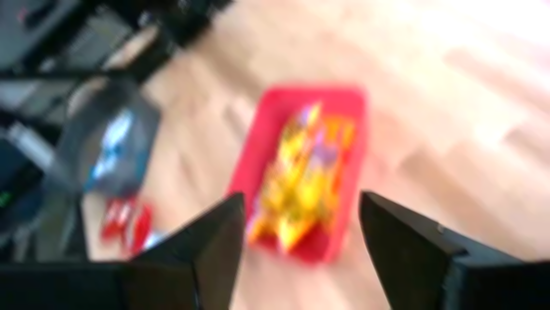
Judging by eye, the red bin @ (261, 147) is 344 millimeters from the camera.
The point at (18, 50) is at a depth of 821 millimeters.
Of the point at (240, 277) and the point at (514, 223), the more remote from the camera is the point at (240, 277).
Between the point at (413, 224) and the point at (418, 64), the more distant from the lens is the point at (418, 64).
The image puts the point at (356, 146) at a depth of 271 millimeters.
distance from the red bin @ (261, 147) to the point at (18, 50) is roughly 944 millimeters
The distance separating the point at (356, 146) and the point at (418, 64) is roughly 157 millimeters.
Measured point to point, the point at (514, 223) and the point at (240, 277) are 283 millimeters apart.
